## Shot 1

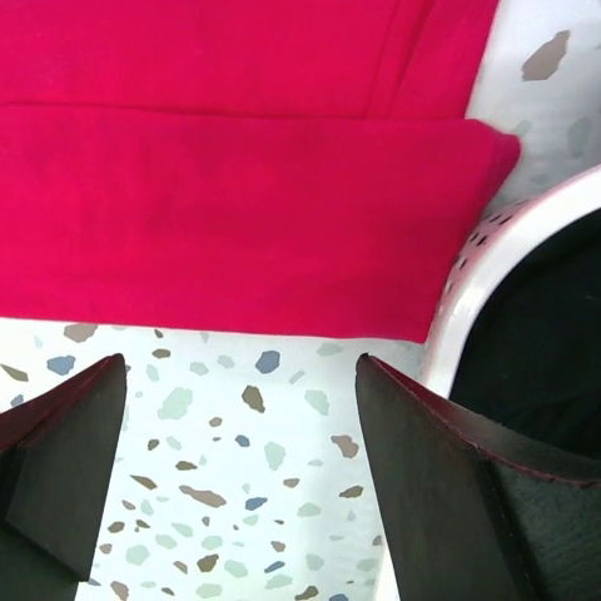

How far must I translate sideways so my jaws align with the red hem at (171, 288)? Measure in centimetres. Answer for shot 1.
Left: 3.7 cm.
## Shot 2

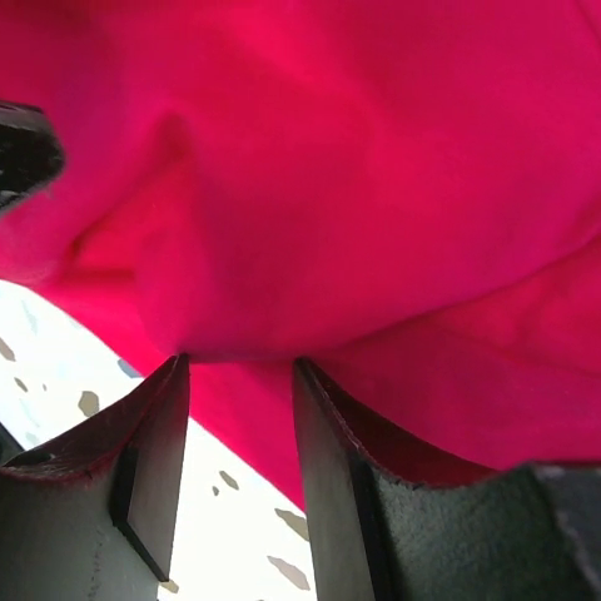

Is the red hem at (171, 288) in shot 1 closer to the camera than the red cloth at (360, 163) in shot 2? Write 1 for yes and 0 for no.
0
